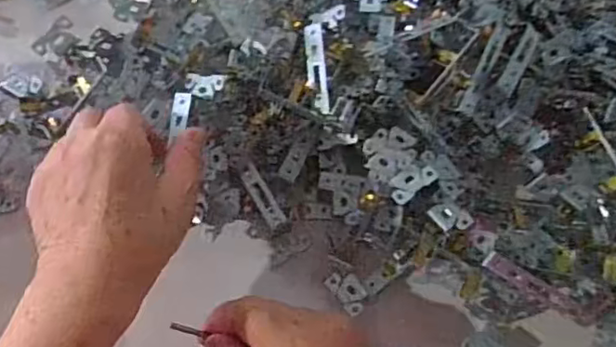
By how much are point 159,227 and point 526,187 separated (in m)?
0.285

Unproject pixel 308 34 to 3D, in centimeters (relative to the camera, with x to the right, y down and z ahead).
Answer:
(0.1, -10.0, 43.4)

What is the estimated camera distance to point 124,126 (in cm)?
33.2

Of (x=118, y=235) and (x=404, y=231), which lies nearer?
(x=118, y=235)

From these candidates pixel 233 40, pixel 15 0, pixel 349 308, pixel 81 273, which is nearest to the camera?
pixel 81 273

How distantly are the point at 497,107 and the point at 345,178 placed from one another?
12.2 centimetres

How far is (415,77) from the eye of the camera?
457 millimetres

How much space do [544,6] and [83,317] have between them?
41.2cm

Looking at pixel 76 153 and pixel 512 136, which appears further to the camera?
pixel 512 136

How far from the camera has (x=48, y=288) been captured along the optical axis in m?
0.298

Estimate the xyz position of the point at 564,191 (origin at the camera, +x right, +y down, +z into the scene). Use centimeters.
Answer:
(18.8, 1.3, 43.9)

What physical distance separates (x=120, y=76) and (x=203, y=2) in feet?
0.344

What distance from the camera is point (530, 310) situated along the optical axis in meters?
0.419

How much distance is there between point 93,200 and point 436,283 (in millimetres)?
239

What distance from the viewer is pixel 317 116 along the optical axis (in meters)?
0.423

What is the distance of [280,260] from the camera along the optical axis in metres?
0.435

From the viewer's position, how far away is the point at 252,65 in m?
0.447

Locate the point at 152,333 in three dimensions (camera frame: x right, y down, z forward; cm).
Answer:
(-10.6, 11.0, 40.5)

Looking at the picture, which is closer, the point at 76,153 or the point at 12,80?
the point at 76,153

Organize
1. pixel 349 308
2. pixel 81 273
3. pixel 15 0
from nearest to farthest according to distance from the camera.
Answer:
pixel 81 273 < pixel 349 308 < pixel 15 0

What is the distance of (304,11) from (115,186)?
0.743ft

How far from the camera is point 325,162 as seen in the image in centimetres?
44.2

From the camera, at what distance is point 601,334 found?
1.328 feet
